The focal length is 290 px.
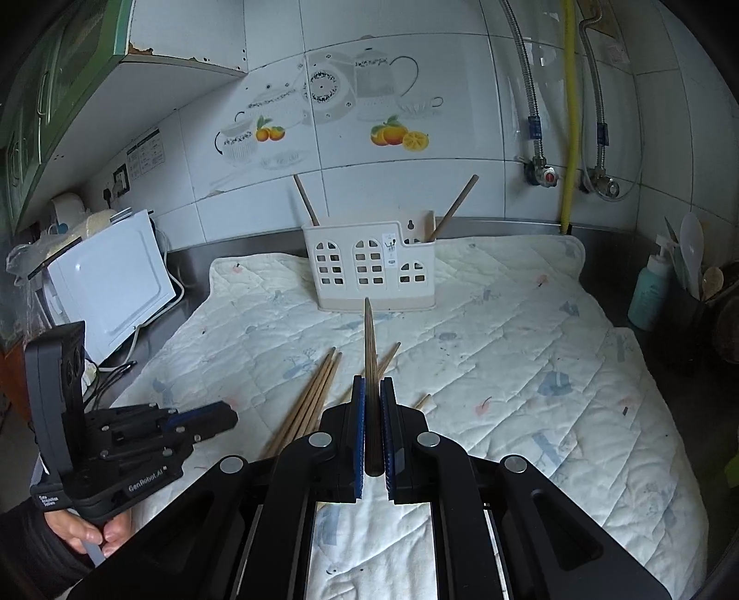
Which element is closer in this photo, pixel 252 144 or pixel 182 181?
pixel 252 144

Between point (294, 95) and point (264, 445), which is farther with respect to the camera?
point (294, 95)

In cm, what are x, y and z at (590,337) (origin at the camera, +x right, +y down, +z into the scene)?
(31.4, 3.3, 31.1)

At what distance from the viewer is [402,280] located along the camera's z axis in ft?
1.371

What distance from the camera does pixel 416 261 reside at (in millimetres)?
400

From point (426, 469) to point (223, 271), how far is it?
0.632m

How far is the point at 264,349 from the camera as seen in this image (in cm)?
39.4

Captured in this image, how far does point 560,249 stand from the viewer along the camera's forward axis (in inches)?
16.68

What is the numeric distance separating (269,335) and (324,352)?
4.24 inches

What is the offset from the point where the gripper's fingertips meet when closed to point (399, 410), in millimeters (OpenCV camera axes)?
(10, -2, -30)

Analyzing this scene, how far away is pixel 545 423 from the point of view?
228 millimetres

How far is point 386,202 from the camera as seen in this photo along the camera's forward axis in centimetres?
49.1

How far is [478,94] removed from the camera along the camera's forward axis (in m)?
0.347

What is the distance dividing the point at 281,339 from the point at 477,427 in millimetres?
296

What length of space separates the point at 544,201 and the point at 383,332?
38.3cm

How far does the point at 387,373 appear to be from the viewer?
1.078ft

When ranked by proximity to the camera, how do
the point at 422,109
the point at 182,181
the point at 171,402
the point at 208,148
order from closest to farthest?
the point at 171,402 → the point at 422,109 → the point at 208,148 → the point at 182,181

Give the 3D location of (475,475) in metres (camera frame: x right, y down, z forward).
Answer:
(0.031, 0.047, 0.069)

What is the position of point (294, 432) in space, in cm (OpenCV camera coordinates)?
(-7.5, 12.0, 26.7)

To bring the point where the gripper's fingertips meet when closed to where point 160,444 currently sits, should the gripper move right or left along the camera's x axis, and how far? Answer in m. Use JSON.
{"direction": "left", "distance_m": 0.132}

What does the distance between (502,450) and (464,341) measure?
0.166 meters

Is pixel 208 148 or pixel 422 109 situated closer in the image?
pixel 422 109

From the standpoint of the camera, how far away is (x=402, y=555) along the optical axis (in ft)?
0.501

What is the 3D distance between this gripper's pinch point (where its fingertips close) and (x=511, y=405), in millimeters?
203

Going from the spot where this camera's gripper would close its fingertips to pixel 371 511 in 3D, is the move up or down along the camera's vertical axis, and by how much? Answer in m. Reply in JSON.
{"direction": "down", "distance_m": 0.122}

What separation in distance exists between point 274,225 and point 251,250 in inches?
2.98

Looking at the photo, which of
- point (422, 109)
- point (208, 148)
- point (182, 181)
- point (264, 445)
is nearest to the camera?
point (264, 445)
